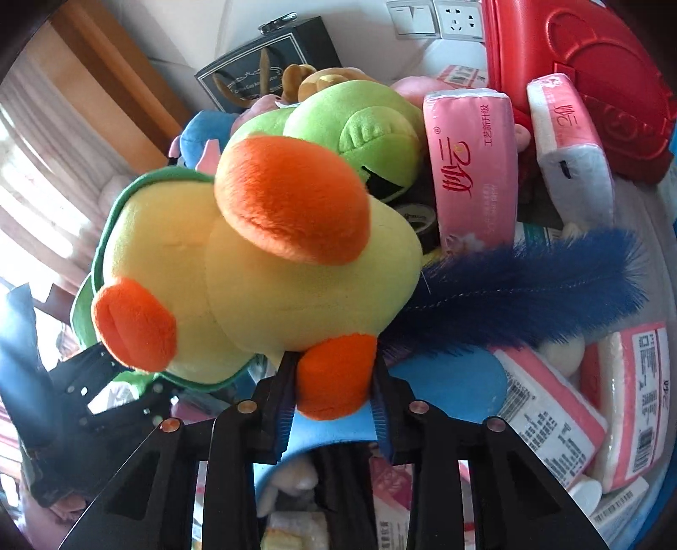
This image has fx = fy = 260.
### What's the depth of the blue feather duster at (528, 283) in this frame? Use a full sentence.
From the look of it, the blue feather duster at (528, 283) is 4.4 inches from the camera.

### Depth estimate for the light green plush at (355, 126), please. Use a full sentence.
The range from the camera to the light green plush at (355, 126) is 4.9 inches.

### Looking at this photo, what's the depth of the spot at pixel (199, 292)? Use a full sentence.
The z-distance from the camera to the spot at pixel (199, 292) is 3.5 inches.

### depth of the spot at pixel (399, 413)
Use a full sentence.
The estimated depth of the spot at pixel (399, 413) from the camera is 3.0 inches.

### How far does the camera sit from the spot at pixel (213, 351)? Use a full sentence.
From where the picture was taken, the spot at pixel (213, 351) is about 3.9 inches away.

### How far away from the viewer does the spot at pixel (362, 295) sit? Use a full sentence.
The estimated depth of the spot at pixel (362, 295) from the camera is 4.0 inches.

